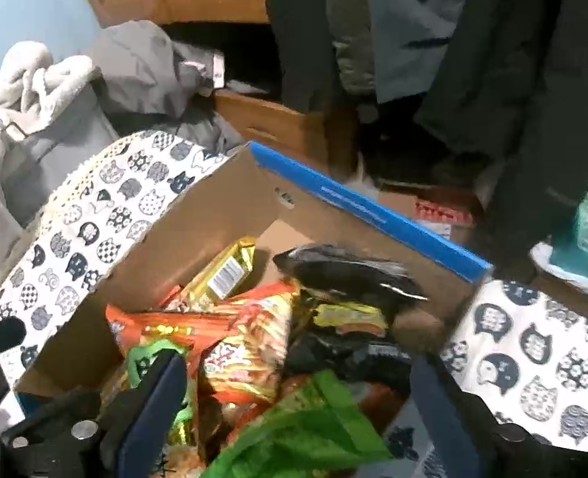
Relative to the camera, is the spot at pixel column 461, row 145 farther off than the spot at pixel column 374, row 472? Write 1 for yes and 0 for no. 1
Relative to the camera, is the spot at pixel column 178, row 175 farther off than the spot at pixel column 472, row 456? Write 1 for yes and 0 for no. 1
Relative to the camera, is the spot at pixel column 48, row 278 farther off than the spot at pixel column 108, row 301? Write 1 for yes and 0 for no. 1
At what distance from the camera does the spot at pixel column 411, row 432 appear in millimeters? 254
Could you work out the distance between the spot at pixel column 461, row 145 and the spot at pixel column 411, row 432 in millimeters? 397
